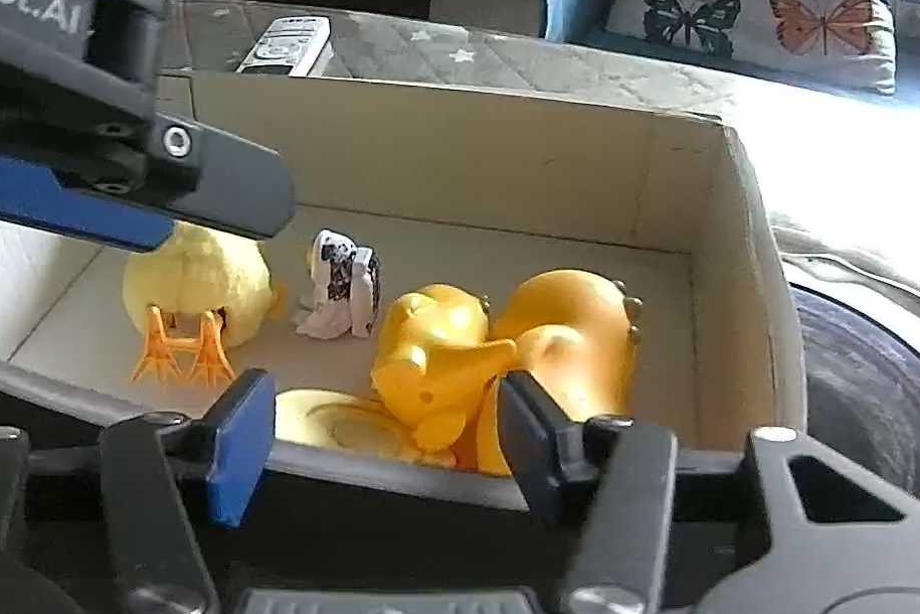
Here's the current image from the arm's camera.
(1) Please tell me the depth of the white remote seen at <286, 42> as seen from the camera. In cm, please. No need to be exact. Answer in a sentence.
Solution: The camera sees the white remote seen at <286, 42> at a depth of 53 centimetres.
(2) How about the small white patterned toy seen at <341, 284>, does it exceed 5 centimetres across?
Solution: no
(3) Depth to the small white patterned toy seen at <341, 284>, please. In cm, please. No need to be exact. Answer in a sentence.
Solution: Looking through the camera, the small white patterned toy seen at <341, 284> is about 27 centimetres away.
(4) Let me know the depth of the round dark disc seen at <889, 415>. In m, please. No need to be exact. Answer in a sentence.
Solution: Measured from the camera, the round dark disc seen at <889, 415> is 0.23 metres away.
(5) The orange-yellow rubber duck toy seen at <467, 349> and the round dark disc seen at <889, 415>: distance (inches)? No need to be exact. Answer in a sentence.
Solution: As the crow flies, the orange-yellow rubber duck toy seen at <467, 349> to the round dark disc seen at <889, 415> is 7 inches.
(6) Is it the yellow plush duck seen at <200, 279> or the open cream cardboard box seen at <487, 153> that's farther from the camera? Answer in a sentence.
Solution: Of the two, the yellow plush duck seen at <200, 279> and the open cream cardboard box seen at <487, 153>, the farther is the open cream cardboard box.
